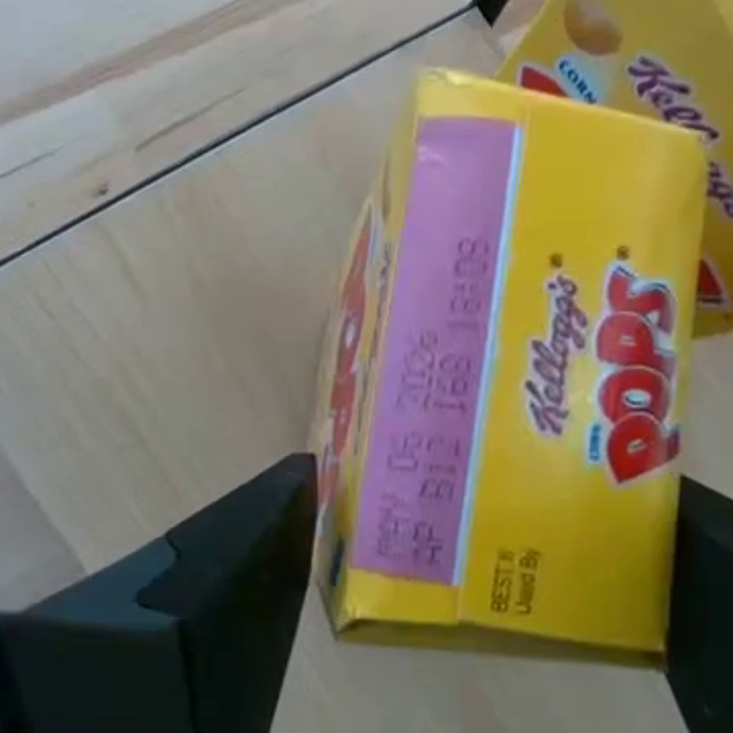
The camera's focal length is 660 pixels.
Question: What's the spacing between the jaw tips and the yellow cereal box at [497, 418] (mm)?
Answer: 32 millimeters

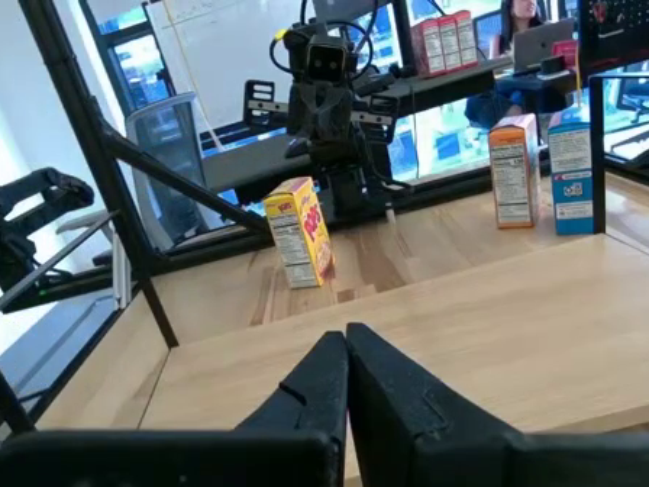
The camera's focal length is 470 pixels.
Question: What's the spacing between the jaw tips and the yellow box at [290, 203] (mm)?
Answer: 447 millimeters

